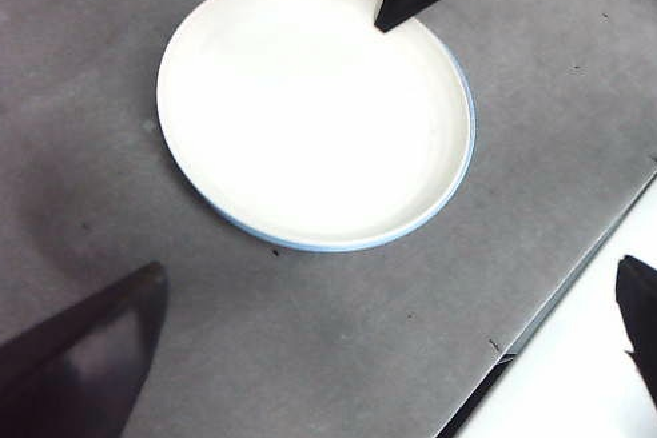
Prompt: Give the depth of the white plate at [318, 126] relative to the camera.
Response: 433 mm

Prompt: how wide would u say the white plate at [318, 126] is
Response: 221 mm

